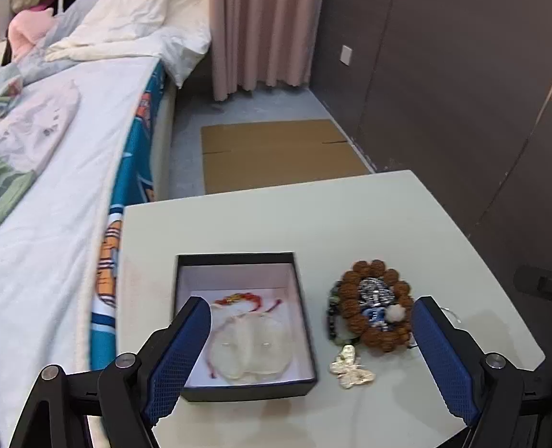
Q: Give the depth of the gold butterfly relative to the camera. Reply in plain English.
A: Looks like 9.4 inches.
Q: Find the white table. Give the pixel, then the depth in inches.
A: [307, 222], 14.3 inches
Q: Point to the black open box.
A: [243, 390]
